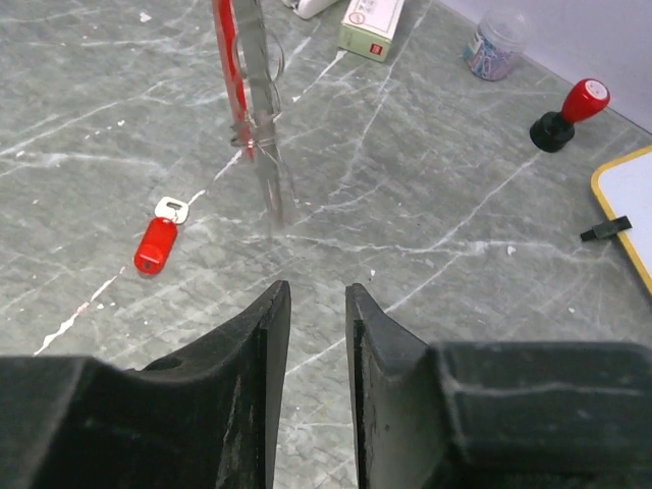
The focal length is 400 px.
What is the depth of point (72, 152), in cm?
34.0
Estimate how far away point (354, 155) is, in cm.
39.1
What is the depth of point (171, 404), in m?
0.047
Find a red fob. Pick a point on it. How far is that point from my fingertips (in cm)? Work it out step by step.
Where the fingertips would meet: at (325, 287), depth ≈ 14.9 cm
Red fob: at (157, 241), depth ≈ 31.3 cm
Ahead = object depth - fingertip depth = 31.3 - 14.9 = 16.4 cm
Right of the fingertips ≈ -13.5 cm
Down from the fingertips ≈ -1.7 cm
Distance = √(ahead² + right² + down²) = √(16.4² + (-13.5)² + (-1.7)²) = 21.3 cm
